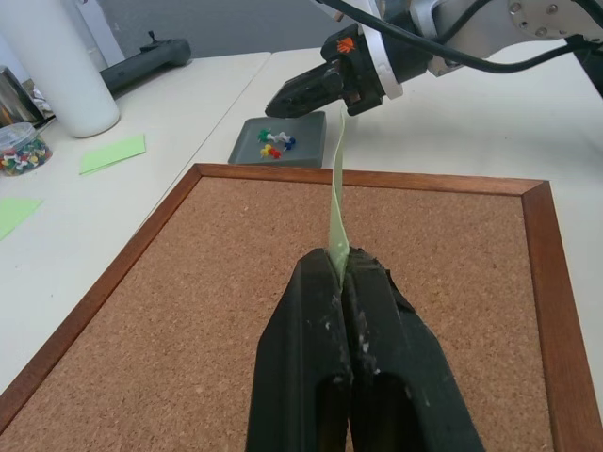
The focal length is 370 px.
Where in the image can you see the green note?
(338, 188)

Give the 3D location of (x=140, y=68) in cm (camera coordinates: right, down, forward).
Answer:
(-26.4, -26.7, 61.0)

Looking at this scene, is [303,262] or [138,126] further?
[138,126]

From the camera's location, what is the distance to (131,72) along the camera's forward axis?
0.603 metres

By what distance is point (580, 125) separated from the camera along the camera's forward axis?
1.039 ft

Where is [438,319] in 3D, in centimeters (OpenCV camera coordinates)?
(7.2, 4.8, 19.6)

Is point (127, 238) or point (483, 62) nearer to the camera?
point (483, 62)

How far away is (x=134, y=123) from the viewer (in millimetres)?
504

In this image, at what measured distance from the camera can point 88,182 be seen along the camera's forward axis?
410 mm

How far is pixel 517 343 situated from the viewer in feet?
0.590

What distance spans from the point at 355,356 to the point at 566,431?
0.146 m

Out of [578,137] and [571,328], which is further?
[578,137]

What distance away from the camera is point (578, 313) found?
0.194m

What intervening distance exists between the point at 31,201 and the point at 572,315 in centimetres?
48.5

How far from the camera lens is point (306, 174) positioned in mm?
309

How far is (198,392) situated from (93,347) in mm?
80

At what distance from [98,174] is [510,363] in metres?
0.426

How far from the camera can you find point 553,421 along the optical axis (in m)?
0.153
